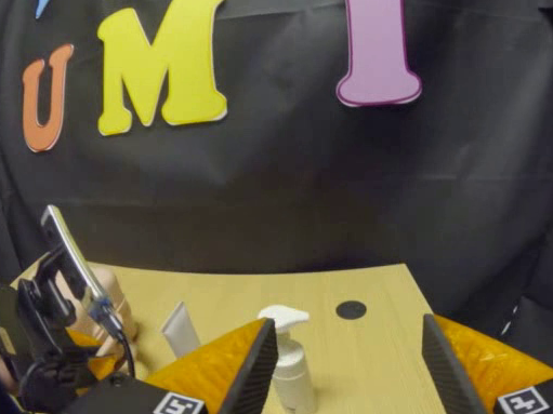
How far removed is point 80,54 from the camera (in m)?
0.708

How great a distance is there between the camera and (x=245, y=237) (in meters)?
0.795

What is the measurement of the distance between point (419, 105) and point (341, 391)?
2.001 ft

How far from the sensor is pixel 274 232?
2.562 feet

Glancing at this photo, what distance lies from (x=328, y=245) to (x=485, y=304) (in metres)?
0.491

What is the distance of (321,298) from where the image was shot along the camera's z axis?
69.3cm

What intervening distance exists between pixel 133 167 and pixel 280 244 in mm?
395

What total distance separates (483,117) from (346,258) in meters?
0.470

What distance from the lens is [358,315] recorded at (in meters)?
0.627

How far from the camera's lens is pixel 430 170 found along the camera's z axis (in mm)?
691

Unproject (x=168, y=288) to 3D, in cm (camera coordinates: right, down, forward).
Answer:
(-25.8, 21.2, 78.4)

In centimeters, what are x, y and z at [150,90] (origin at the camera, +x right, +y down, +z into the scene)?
(-28.3, -28.2, 70.6)

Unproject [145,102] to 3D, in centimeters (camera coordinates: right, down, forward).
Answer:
(-29.6, -25.4, 71.6)

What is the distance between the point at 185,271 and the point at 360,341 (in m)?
0.476

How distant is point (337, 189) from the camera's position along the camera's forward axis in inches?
28.52

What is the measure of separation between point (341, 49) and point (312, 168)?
27.6 cm

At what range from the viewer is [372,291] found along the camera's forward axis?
0.698m

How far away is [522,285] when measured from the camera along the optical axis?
790 millimetres
